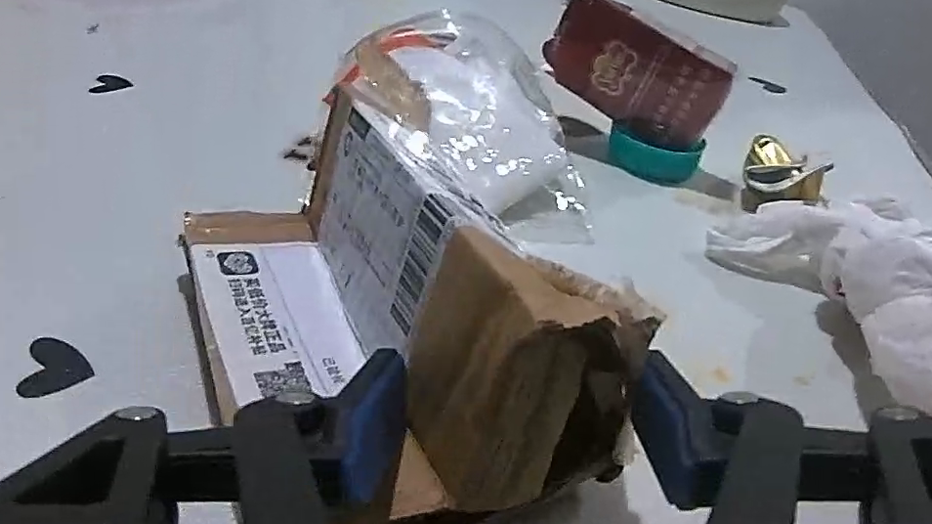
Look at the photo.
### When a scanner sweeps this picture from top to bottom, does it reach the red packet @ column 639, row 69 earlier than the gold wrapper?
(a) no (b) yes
b

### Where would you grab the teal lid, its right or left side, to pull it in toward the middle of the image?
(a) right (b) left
b

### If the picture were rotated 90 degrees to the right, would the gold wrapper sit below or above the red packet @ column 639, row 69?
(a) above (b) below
b

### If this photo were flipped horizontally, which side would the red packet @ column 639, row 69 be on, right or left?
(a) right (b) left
b

